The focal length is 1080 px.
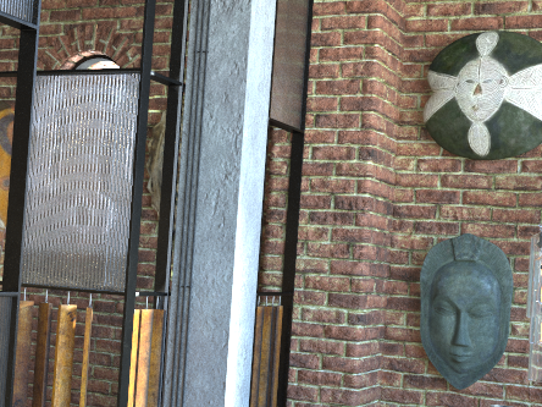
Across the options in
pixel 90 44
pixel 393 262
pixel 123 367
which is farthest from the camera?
pixel 90 44

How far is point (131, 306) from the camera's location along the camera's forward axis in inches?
124

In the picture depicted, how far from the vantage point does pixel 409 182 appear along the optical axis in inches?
184

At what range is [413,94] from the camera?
4.71 metres

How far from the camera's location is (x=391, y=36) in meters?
4.55

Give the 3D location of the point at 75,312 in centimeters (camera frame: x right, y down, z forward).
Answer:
(-60, 33, 324)

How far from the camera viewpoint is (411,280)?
4.65 m

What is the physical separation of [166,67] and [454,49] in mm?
1384

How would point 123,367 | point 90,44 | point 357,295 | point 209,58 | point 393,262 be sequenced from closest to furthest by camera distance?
point 123,367, point 209,58, point 357,295, point 393,262, point 90,44

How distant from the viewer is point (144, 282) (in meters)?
5.10

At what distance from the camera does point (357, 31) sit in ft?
14.6

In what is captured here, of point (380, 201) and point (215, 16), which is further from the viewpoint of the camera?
point (380, 201)

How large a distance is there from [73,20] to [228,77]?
225 cm

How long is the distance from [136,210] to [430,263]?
1.75 metres

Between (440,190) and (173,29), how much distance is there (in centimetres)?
165

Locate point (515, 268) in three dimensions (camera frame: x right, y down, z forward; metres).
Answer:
(0.98, 0.26, 4.50)

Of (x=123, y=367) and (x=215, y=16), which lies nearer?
(x=123, y=367)

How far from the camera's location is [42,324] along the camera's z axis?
325 centimetres

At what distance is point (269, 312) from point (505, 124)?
121 cm

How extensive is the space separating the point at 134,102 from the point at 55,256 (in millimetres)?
531

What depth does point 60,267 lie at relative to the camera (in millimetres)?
3242

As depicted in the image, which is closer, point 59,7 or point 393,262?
point 393,262

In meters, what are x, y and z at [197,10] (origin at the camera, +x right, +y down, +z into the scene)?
(-0.24, -0.61, 3.41)
